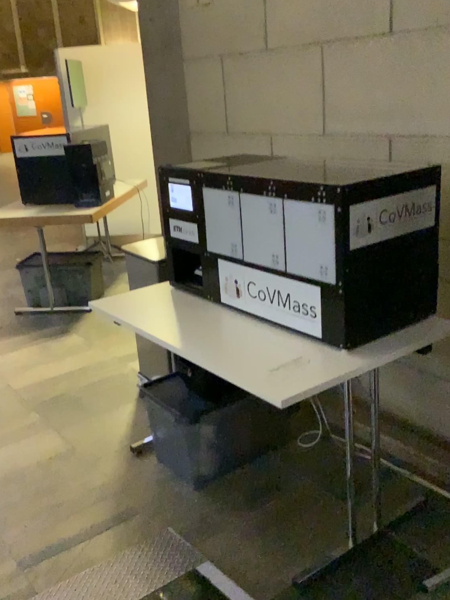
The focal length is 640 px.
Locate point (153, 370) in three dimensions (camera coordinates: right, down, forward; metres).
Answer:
(-0.33, 0.33, 2.98)

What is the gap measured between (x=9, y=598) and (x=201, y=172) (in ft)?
5.13

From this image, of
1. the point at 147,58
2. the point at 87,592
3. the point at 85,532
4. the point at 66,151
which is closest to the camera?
the point at 87,592

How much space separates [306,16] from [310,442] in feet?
6.23

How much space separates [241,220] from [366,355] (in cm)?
66

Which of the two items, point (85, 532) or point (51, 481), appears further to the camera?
point (51, 481)

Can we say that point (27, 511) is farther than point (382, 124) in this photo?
No

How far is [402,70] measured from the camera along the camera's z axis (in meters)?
2.49

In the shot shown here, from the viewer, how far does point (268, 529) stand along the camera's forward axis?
7.48 ft

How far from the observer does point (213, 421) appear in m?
2.54

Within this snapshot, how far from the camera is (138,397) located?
2774mm

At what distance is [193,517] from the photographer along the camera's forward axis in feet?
7.77

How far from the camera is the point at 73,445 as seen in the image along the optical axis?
291 centimetres

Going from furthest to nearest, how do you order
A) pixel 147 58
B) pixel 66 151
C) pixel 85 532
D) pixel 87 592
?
1. pixel 66 151
2. pixel 147 58
3. pixel 85 532
4. pixel 87 592

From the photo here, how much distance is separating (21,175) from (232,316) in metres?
3.16

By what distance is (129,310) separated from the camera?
8.04 feet

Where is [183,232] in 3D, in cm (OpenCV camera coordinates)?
(-16, -27, 257)

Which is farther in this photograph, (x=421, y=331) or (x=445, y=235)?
(x=445, y=235)

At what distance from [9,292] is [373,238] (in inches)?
146

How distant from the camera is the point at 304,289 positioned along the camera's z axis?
6.71 feet

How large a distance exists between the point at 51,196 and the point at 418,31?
3286 millimetres

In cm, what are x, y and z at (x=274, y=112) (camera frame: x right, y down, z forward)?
(25, -94, 317)

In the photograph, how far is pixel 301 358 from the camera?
6.32ft
